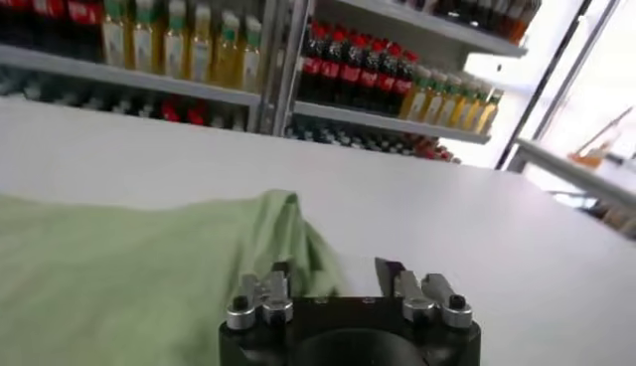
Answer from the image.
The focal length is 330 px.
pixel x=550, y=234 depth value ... 20.5 inches
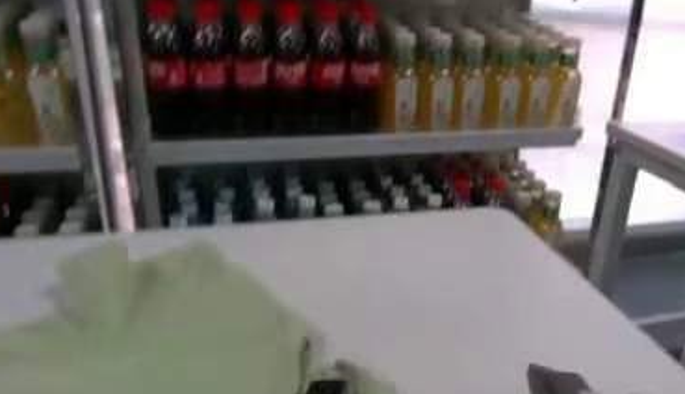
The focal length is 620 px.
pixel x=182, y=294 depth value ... 21.6 inches
